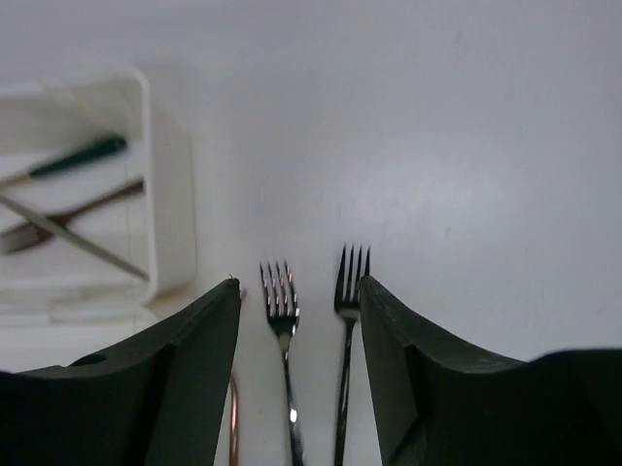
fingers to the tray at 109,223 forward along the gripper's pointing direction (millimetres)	124
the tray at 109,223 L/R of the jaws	left
